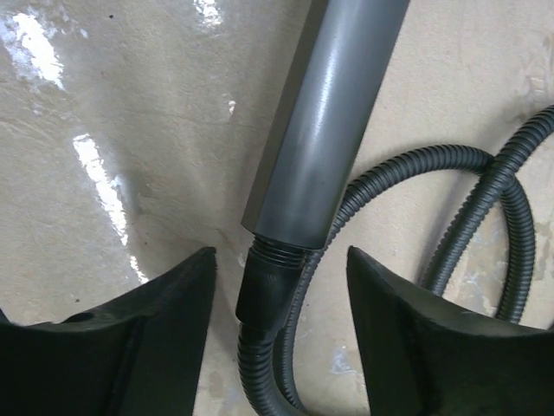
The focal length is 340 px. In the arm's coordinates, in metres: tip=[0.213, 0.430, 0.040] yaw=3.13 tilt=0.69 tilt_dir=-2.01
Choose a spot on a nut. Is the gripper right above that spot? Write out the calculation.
Nut: pixel (267, 294)
Where the gripper would land: (280, 254)
Error right in the picture ≈ -0.014 m
Error up in the picture ≈ -0.003 m
Picture right, in the arm's axes = (cos(yaw), sin(yaw)) = (cos(3.13), sin(3.13)) = (-1.000, 0.012)
Picture up, in the arm's axes = (-sin(yaw), cos(yaw)) = (-0.012, -1.000)
Move = error right × picture right + error up × picture up = -0.014 × (-1.000, 0.012) + (-0.003) × (-0.012, -1.000) = (0.014, 0.003) m
New position = tip + move = (0.213, 0.430) + (0.014, 0.003) = (0.227, 0.433) m
Length of the move = √(0.014² + 0.003²) = 0.014 m
Lined up (within 0.02 m)? 0.014 < 0.02, so yes
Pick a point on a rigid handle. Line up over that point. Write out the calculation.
Rigid handle: pixel (333, 104)
Where the gripper would land: (280, 254)
Error right in the picture ≈ 0.008 m
Error up in the picture ≈ 0.061 m
Picture right, in the arm's axes = (cos(yaw), sin(yaw)) = (cos(3.13), sin(3.13)) = (-1.000, 0.012)
Picture up, in the arm's axes = (-sin(yaw), cos(yaw)) = (-0.012, -1.000)
Move = error right × picture right + error up × picture up = 0.008 × (-1.000, 0.012) + 0.061 × (-0.012, -1.000) = (-0.009, -0.061) m
New position = tip + move = (0.213, 0.430) + (-0.009, -0.061) = (0.204, 0.369) m
Length of the move = √((-0.009)² + (-0.061)²) = 0.062 m
Lined up before moving (within 0.02 m)? 0.062 ≥ 0.02, so no
